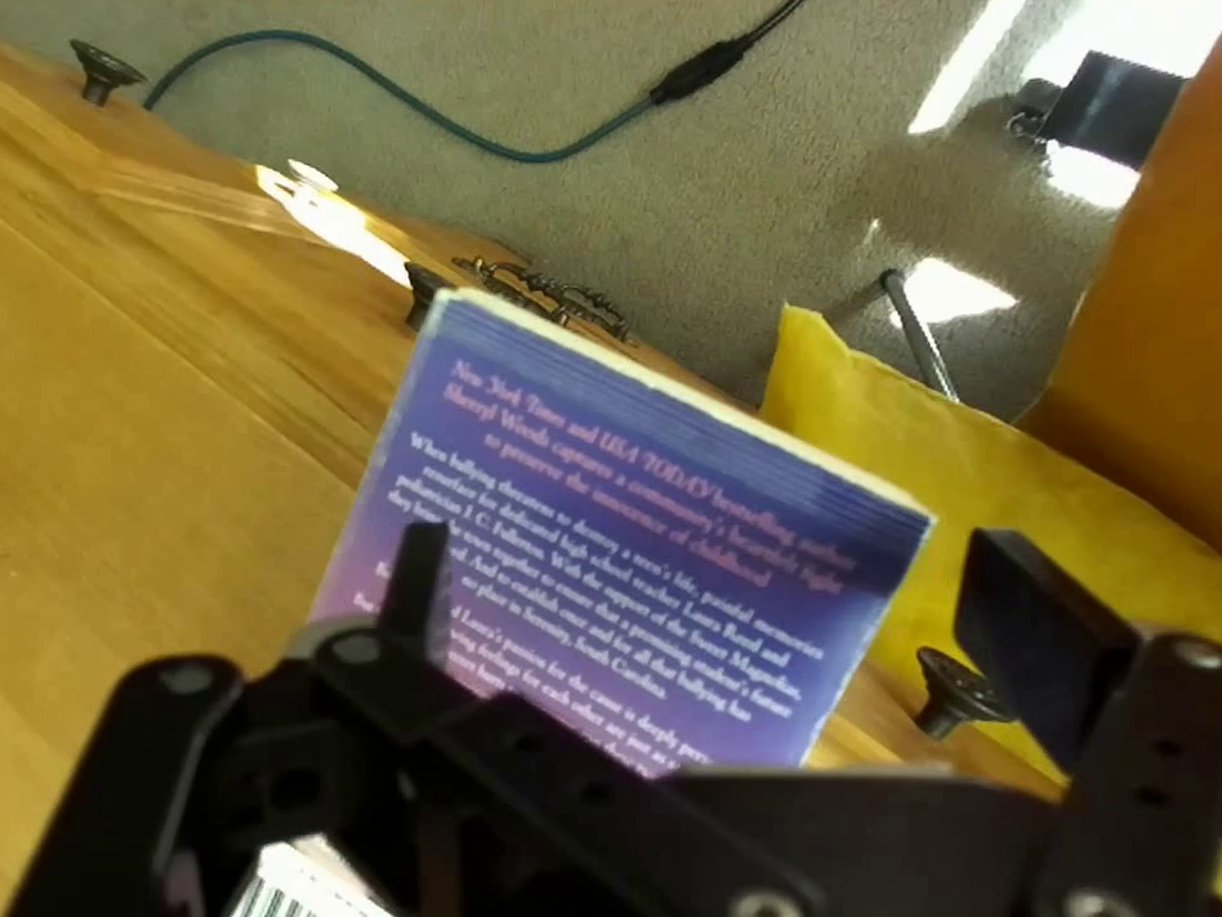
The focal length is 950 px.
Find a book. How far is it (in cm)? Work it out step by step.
Pixel: (685, 553)
Endpoints: (378, 443), (854, 670)
Span in the image = sqrt((854 - 378)^2 + (670 - 443)^2) = 527 px
True span ≈ 10.1 cm
Distance = focal length * true span / span in the image = 950 * 10.1 / 527 = 18.2 cm
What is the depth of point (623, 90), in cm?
96.1
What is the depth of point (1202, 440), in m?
0.345
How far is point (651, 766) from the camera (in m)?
0.184
